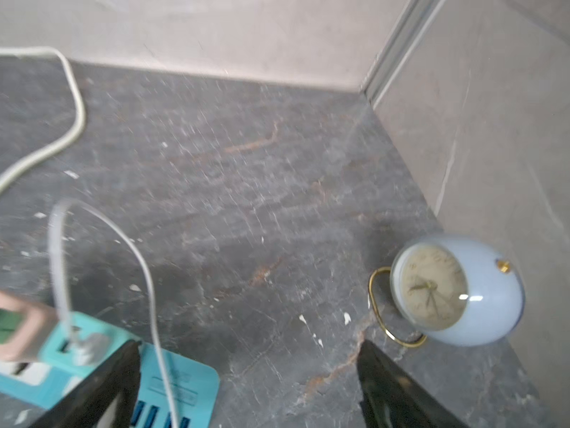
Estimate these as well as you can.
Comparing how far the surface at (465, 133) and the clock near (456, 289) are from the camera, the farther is the surface at (465, 133).
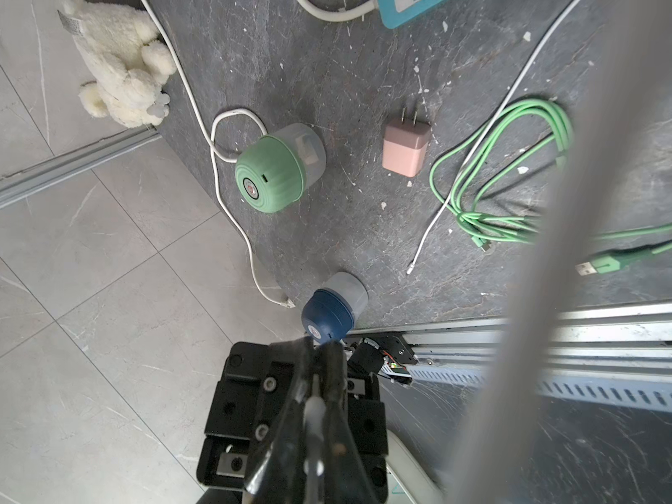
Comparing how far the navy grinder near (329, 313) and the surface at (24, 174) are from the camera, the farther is the surface at (24, 174).
